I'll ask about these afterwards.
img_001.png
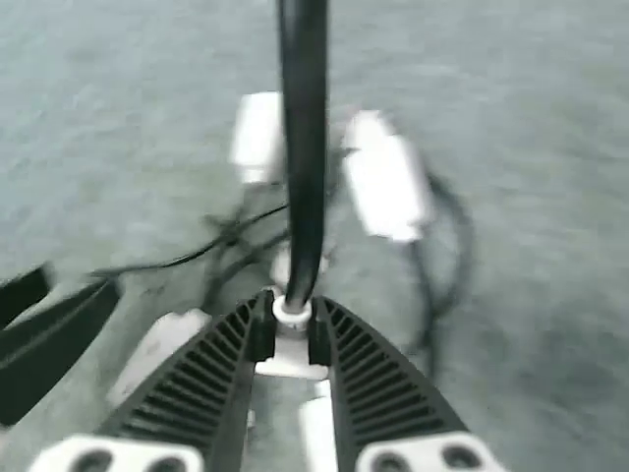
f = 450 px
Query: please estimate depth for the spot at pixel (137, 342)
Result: Looks like 25.8cm.
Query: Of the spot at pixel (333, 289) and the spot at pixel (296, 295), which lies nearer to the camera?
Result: Closer: the spot at pixel (296, 295)
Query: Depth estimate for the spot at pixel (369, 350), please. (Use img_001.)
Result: Roughly 10.6cm.
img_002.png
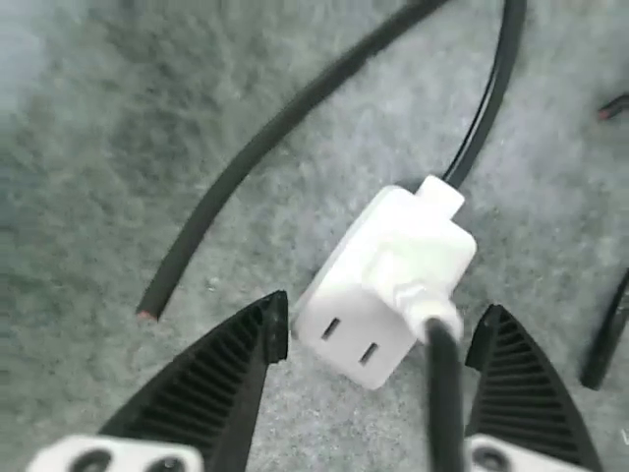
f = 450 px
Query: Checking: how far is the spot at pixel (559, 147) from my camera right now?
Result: Maybe 12.4cm.
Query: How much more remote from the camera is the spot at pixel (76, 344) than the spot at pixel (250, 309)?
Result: It's 3.0cm farther away.
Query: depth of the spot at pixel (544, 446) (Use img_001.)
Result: Roughly 19.4cm.
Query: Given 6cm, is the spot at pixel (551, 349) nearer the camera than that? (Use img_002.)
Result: no
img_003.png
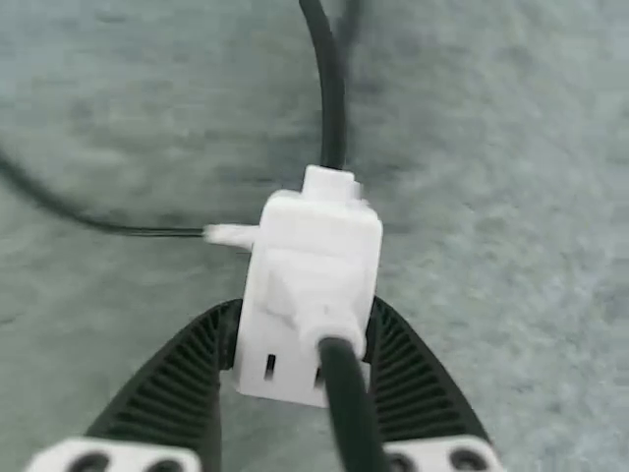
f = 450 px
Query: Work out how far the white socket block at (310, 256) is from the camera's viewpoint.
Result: Roughly 11.4cm.
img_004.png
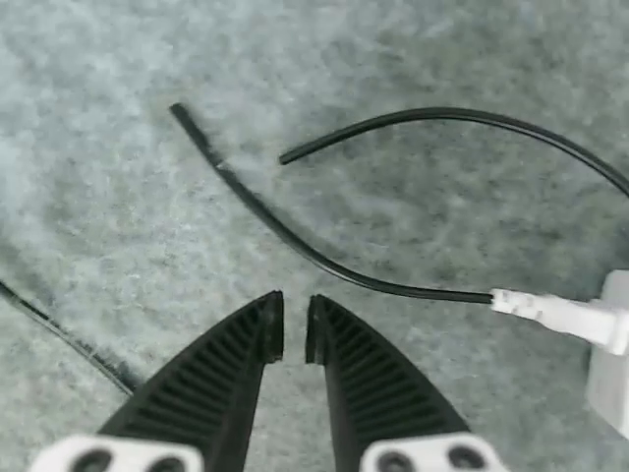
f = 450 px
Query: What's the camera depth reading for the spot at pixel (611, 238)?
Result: Somewhere near 15.1cm.
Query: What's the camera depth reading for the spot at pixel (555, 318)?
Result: It's about 14.2cm away.
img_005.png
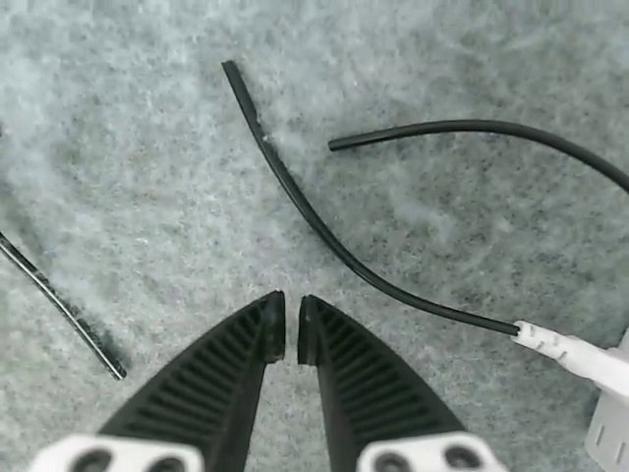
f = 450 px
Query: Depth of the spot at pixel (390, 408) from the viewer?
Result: Approximately 8.7cm.
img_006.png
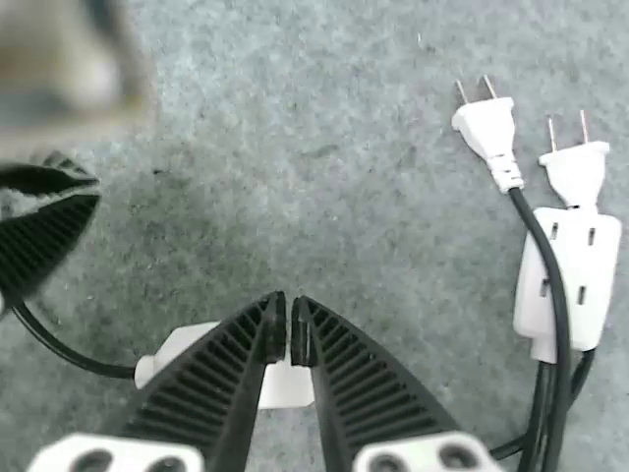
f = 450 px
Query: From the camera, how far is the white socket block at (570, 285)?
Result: Around 16.3cm.
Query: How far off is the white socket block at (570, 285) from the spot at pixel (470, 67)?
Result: I get 10.0cm.
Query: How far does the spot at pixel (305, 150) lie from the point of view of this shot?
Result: Around 18.1cm.
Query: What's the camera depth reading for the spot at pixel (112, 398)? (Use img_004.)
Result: Close to 17.5cm.
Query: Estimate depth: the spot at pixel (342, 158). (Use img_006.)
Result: Somewhere near 18.2cm.
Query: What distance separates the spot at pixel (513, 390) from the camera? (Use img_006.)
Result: 17.5cm or so.
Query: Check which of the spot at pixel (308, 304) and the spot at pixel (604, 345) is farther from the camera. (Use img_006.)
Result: I think the spot at pixel (604, 345).
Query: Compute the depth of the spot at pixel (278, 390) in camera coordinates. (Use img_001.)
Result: I'd estimate 22.9cm.
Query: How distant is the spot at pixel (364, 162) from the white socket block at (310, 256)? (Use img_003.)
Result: About 8.8cm apart.
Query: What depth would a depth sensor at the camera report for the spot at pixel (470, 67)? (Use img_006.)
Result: About 19.6cm.
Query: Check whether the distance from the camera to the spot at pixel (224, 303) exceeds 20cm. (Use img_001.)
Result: yes
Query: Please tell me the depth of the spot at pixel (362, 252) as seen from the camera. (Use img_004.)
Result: Maybe 15.7cm.
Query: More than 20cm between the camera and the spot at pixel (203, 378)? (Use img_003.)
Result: no
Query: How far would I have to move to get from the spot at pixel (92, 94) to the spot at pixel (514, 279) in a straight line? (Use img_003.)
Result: About 19.6cm apart.
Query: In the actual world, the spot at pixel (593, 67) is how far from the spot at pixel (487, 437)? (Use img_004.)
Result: I'd say 13.5cm.
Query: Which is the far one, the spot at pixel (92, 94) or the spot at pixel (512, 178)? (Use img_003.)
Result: Farther: the spot at pixel (512, 178)
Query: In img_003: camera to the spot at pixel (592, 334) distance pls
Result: I'd say 21.7cm.
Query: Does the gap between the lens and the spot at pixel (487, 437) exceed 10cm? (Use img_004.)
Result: yes
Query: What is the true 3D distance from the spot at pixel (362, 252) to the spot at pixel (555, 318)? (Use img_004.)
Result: Around 6.4cm, point to point.
